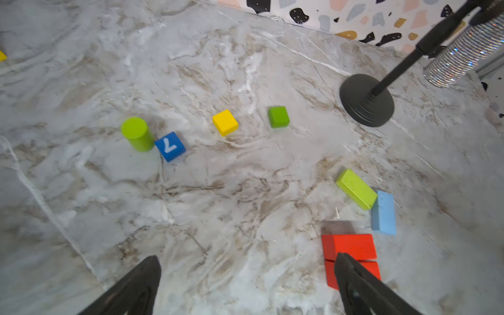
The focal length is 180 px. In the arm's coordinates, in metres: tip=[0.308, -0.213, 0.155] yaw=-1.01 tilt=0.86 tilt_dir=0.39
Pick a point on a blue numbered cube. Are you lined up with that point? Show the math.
Blue numbered cube: pixel (170, 146)
Going straight down, the gripper lands at: (224, 253)
Gap right in the picture ≈ -0.081 m
Gap up in the picture ≈ 0.128 m
Picture right, in the arm's axes = (cos(yaw), sin(yaw)) = (cos(-1.01), sin(-1.01)) = (0.532, -0.847)
Picture up, in the arm's axes = (-sin(yaw), cos(yaw)) = (0.847, 0.532)
Move = gap right · picture right + gap up · picture up = -0.081 · (0.532, -0.847) + 0.128 · (0.847, 0.532) = (0.065, 0.137) m
Target = tip + move = (0.308, -0.213) + (0.065, 0.137) = (0.373, -0.076) m
Length of the move = √(0.065² + 0.137²) = 0.152 m
Lined up (within 0.02 m)? 0.152 ≥ 0.02, so no
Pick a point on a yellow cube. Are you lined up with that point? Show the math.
Yellow cube: pixel (224, 121)
Going straight down, the gripper lands at: (224, 253)
Gap right in the picture ≈ -0.009 m
Gap up in the picture ≈ 0.173 m
Picture right, in the arm's axes = (cos(yaw), sin(yaw)) = (cos(-1.01), sin(-1.01)) = (0.532, -0.847)
Picture up, in the arm's axes = (-sin(yaw), cos(yaw)) = (0.847, 0.532)
Move = gap right · picture right + gap up · picture up = -0.009 · (0.532, -0.847) + 0.173 · (0.847, 0.532) = (0.142, 0.100) m
Target = tip + move = (0.308, -0.213) + (0.142, 0.100) = (0.450, -0.113) m
Length of the move = √(0.142² + 0.100²) = 0.174 m
Lined up (within 0.02 m)? 0.174 ≥ 0.02, so no
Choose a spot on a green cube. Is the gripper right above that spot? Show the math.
Green cube: pixel (277, 114)
Going straight down, the gripper lands at: (224, 253)
Gap right in the picture ≈ 0.077 m
Gap up in the picture ≈ 0.198 m
Picture right, in the arm's axes = (cos(yaw), sin(yaw)) = (cos(-1.01), sin(-1.01)) = (0.532, -0.847)
Picture up, in the arm's axes = (-sin(yaw), cos(yaw)) = (0.847, 0.532)
Move = gap right · picture right + gap up · picture up = 0.077 · (0.532, -0.847) + 0.198 · (0.847, 0.532) = (0.209, 0.040) m
Target = tip + move = (0.308, -0.213) + (0.209, 0.040) = (0.517, -0.173) m
Length of the move = √(0.209² + 0.040²) = 0.213 m
Lined up (within 0.02 m)? 0.213 ≥ 0.02, so no
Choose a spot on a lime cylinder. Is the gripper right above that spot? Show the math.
Lime cylinder: pixel (135, 131)
Going straight down, the gripper lands at: (224, 253)
Gap right in the picture ≈ -0.119 m
Gap up in the picture ≈ 0.132 m
Picture right, in the arm's axes = (cos(yaw), sin(yaw)) = (cos(-1.01), sin(-1.01)) = (0.532, -0.847)
Picture up, in the arm's axes = (-sin(yaw), cos(yaw)) = (0.847, 0.532)
Move = gap right · picture right + gap up · picture up = -0.119 · (0.532, -0.847) + 0.132 · (0.847, 0.532) = (0.048, 0.171) m
Target = tip + move = (0.308, -0.213) + (0.048, 0.171) = (0.356, -0.042) m
Length of the move = √(0.048² + 0.171²) = 0.178 m
Lined up (within 0.02 m)? 0.178 ≥ 0.02, so no
